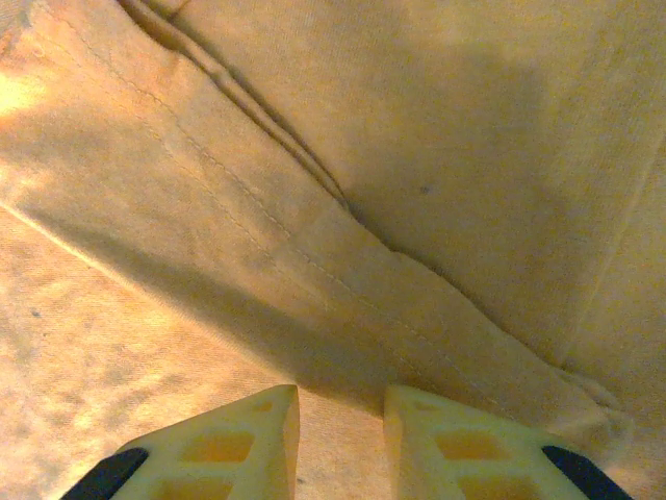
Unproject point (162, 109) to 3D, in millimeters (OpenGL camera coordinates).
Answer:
(-43, 36, -101)

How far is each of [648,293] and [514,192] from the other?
35 mm

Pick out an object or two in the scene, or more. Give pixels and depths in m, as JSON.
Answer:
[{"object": "t-shirt", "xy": [416, 156], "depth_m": 0.091}]

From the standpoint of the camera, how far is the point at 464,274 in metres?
0.093

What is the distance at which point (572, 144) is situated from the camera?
8.4cm

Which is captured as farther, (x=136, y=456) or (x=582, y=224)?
(x=582, y=224)

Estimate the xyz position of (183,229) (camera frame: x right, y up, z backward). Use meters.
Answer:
(-0.040, 0.006, -0.107)

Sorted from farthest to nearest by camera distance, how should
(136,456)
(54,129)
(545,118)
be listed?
(54,129)
(545,118)
(136,456)

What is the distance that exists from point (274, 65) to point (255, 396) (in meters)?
0.074

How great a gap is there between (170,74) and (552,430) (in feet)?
0.401

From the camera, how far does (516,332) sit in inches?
3.61

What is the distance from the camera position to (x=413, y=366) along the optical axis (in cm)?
9.6

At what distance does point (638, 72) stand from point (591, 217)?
0.029m

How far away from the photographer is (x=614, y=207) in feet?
0.275

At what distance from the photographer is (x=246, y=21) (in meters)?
0.094

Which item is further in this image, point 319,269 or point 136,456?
point 319,269

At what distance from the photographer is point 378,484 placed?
111 mm

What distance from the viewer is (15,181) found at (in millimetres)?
111
